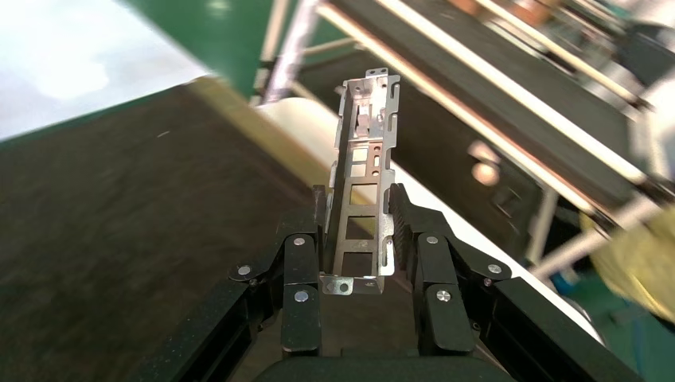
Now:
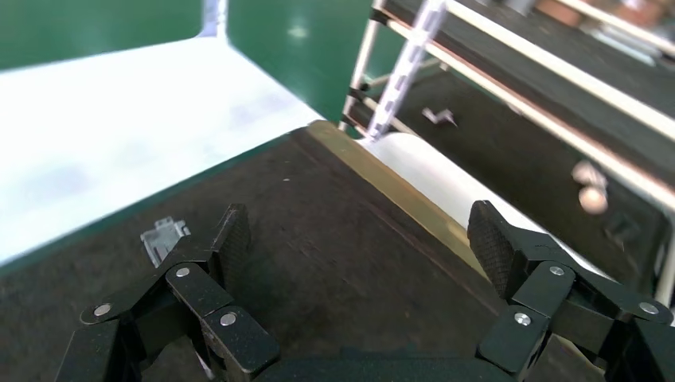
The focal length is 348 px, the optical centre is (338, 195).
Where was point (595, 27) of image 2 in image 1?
[492, 19]
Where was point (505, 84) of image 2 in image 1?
[408, 62]
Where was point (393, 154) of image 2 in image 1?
[290, 119]
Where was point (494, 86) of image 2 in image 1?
[399, 63]
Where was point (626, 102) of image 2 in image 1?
[505, 83]
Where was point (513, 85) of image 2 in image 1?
[415, 63]
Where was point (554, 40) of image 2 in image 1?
[453, 25]
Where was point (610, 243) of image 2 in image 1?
[497, 211]
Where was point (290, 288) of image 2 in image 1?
[159, 240]
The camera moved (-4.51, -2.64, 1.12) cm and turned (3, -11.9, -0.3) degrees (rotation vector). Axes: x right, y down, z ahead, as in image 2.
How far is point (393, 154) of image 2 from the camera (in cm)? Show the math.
Same point in image 1: (290, 119)
Lens distortion: small
With the camera's turn undone = (290, 119) rotated by (-3, 11.9, 0.3) degrees = (363, 138)
Shift in x = 363 − 393 = -30 px
Pixels from centre = 363 − 338 = 25 px
Depth = (focal length × move right − pixels from centre × move ahead) / shift = (348 × (-4.51) − 25 × 1.12) / (-30) = (-1569.48 − 28) / (-30) = -1597.48 / (-30) = 53.2 cm
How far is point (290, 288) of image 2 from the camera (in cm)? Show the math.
Same point in image 1: (159, 240)
Lens distortion: small
With the camera's turn undone = (159, 240) rotated by (-3, 11.9, 0.3) degrees = (241, 254)
Shift in x = 241 − 290 = -49 px
Pixels from centre = 241 − 338 = -97 px
Depth = (focal length × move right − pixels from centre × move ahead) / shift = (348 × (-4.51) − (-97) × 1.12) / (-49) = (-1569.48 − (-108.64)) / (-49) = -1460.84 / (-49) = 29.8 cm
